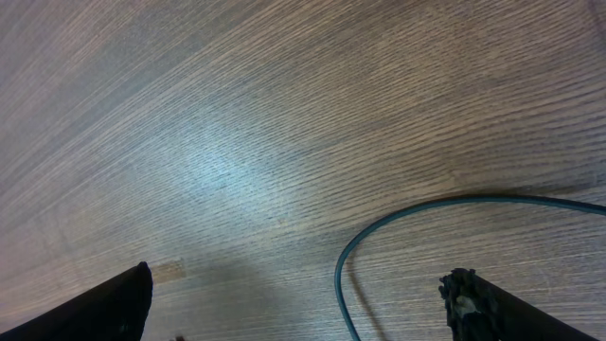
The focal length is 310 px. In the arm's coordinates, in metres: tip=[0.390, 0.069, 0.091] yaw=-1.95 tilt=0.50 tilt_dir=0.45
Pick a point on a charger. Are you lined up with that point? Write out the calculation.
Charger: pixel (373, 224)
Spot straight below the gripper: (362, 210)
Offset right in the picture: about 0.006 m
Offset up in the picture: about -0.008 m
Picture right, in the arm's axes = (cos(yaw), sin(yaw)) = (cos(-1.95), sin(-1.95)) = (-0.370, -0.929)
Picture up, in the arm's axes = (-sin(yaw), cos(yaw)) = (0.929, -0.370)
Move = offset right * picture right + offset up * picture up = 0.006 * (-0.370, -0.929) + (-0.008) * (0.929, -0.370) = (-0.010, -0.003) m
Target = tip + move = (0.390, 0.069) + (-0.010, -0.003) = (0.380, 0.066) m
Distance to move = sqrt((-0.010)^2 + (-0.003)^2) = 0.010 m
Lined up (within 0.02 m)? 0.010 < 0.02, so yes
